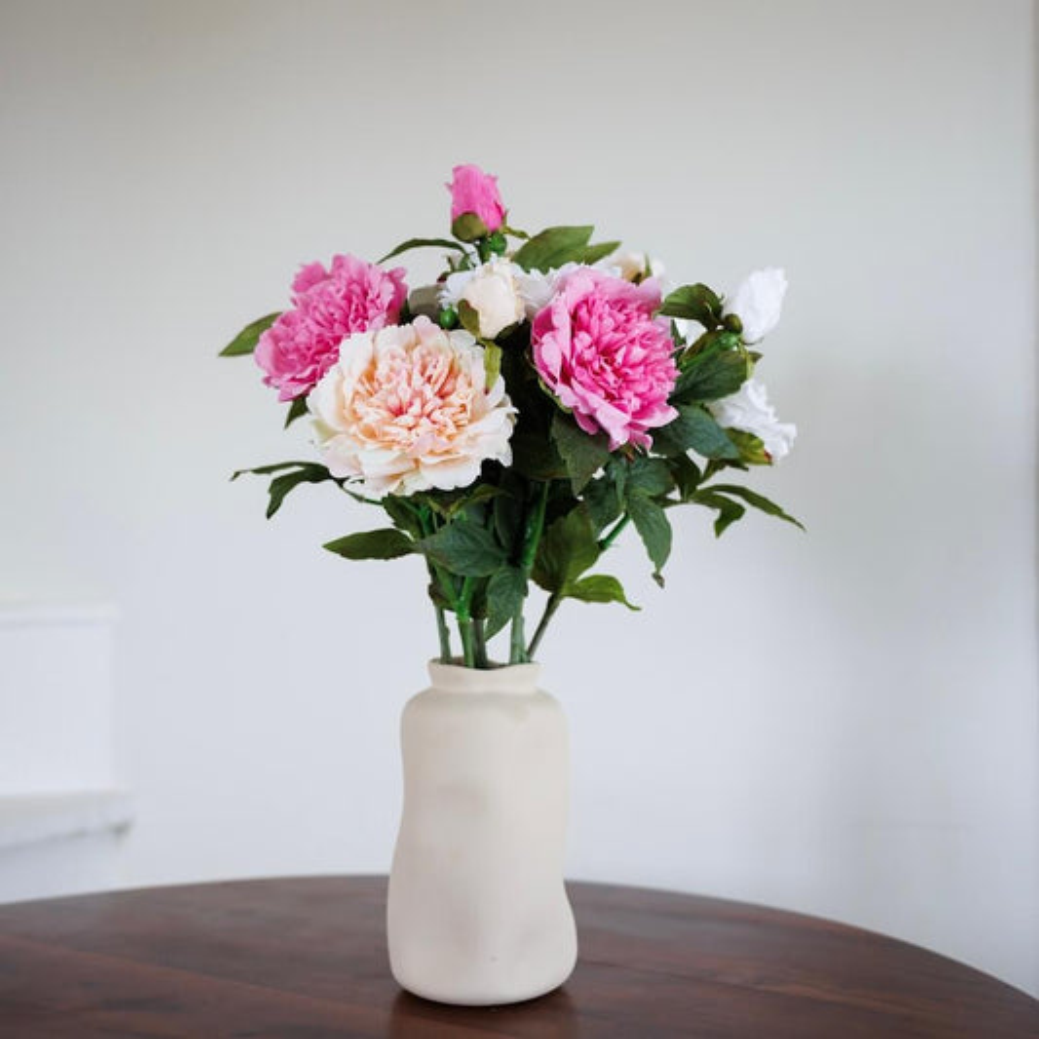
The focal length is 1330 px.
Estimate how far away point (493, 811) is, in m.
0.975
